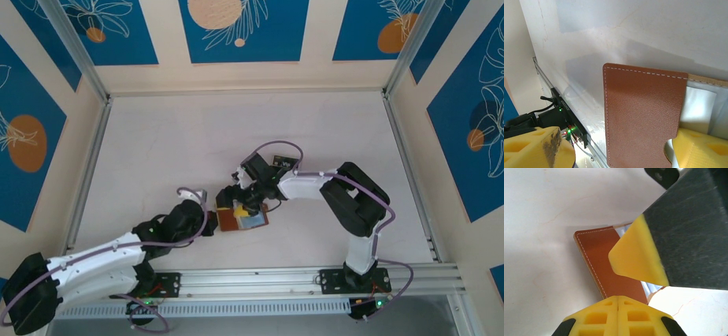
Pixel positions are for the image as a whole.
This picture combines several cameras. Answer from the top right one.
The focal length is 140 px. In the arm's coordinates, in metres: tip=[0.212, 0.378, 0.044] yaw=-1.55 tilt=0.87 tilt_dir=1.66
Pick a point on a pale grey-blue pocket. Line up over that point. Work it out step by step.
Pale grey-blue pocket: pixel (723, 108)
Spot straight below the gripper: (631, 123)
Gap right in the image ~ 0.043 m
Gap up in the image ~ 0.030 m
Image right, in the arm's axes = (cos(yaw), sin(yaw)) = (cos(-1.55), sin(-1.55)) = (0.021, -1.000)
Image up, in the arm's axes = (-sin(yaw), cos(yaw)) = (1.000, 0.021)
Move = gap right * image right + gap up * image up = 0.043 * (0.021, -1.000) + 0.030 * (1.000, 0.021) = (0.031, -0.042) m
Target = tip + move = (0.212, 0.378) + (0.031, -0.042) = (0.243, 0.336) m
Distance to move = sqrt(0.031**2 + (-0.042)**2) = 0.052 m
Lined up before the move (within 0.02 m)? 0.052 >= 0.02, so no
